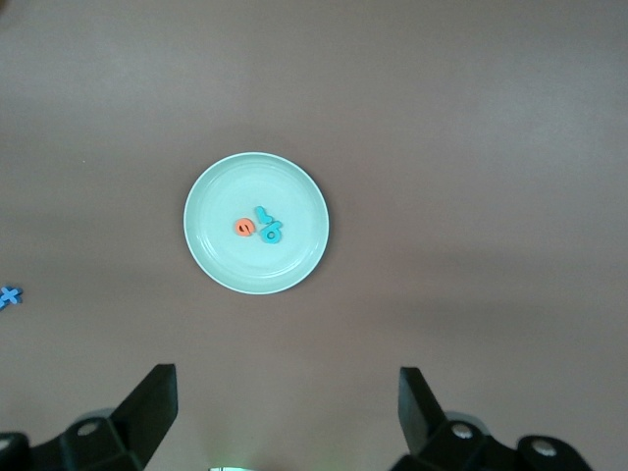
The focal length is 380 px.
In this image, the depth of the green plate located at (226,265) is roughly 22 in.
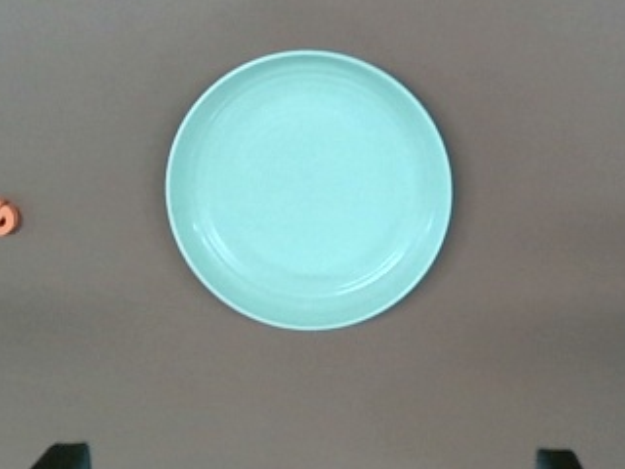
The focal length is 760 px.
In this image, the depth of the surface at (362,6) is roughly 20 in.
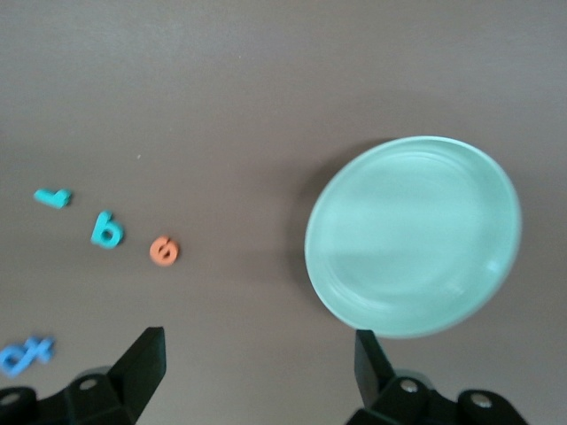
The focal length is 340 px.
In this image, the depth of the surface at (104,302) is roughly 14 in.
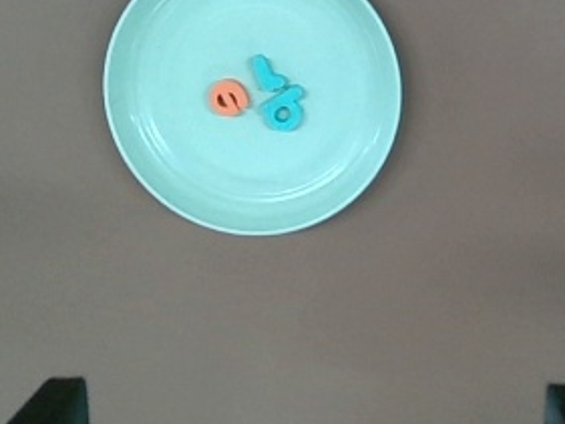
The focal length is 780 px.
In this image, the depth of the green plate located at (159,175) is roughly 22 in.
